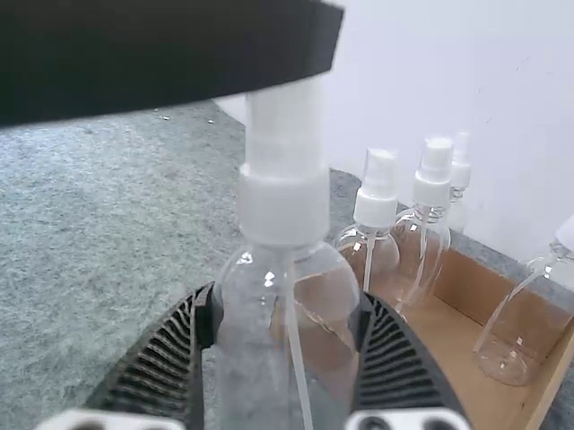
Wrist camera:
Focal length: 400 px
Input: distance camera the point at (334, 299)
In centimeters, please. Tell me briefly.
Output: 11.4 centimeters or so.
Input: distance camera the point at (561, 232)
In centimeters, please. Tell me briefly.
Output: 24.7 centimeters or so.
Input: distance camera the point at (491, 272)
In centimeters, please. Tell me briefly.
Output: 32.1 centimeters or so.
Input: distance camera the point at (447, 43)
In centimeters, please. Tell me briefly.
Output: 43.5 centimeters or so.
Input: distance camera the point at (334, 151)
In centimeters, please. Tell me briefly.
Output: 57.3 centimeters or so.
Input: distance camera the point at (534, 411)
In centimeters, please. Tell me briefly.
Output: 20.9 centimeters or so.
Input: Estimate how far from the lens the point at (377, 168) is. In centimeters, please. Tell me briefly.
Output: Roughly 21.2 centimeters.
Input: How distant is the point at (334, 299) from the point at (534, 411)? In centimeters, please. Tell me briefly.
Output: 16.6 centimeters or so.
